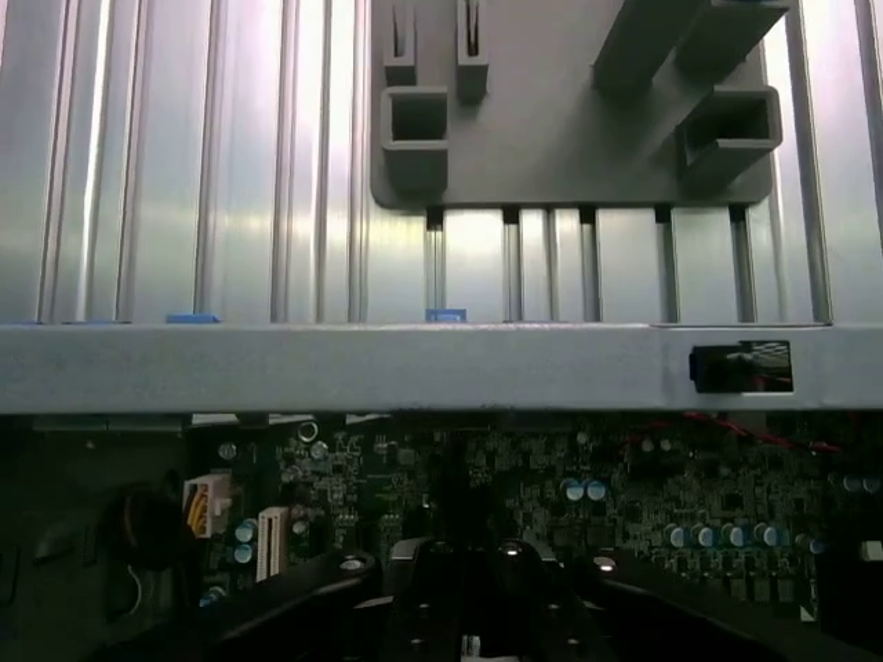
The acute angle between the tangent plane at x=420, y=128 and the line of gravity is 19 deg.
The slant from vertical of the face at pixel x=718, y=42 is 5 deg.
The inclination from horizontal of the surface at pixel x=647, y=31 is 87 deg.
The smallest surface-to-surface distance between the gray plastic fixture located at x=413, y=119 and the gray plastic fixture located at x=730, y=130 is 0.118 meters.
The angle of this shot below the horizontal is 82 deg.
